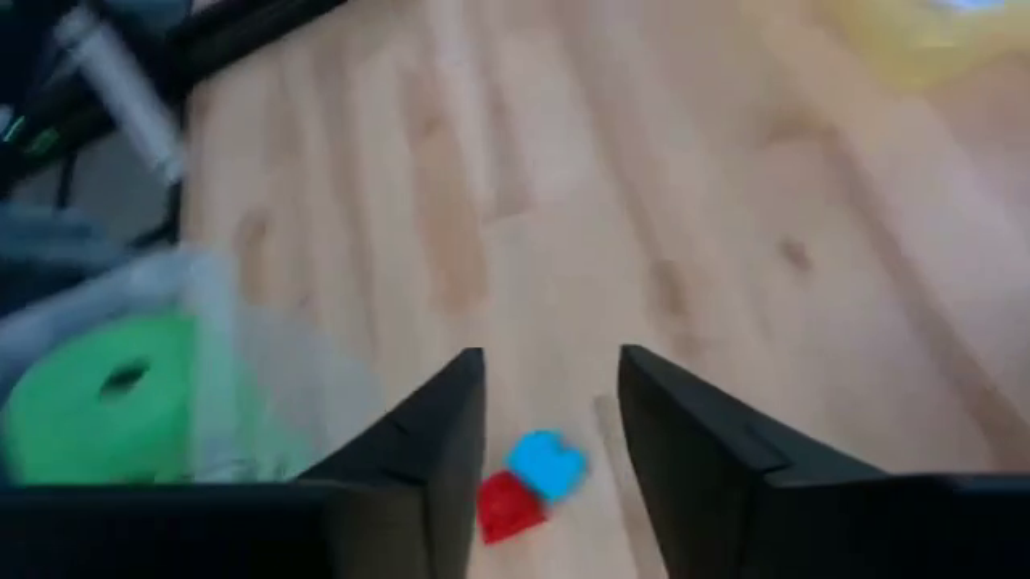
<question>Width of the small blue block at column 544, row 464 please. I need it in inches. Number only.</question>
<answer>1.4</answer>
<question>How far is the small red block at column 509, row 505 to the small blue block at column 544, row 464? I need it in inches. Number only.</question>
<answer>1.3</answer>
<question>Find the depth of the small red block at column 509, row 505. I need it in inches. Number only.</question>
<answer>10.8</answer>
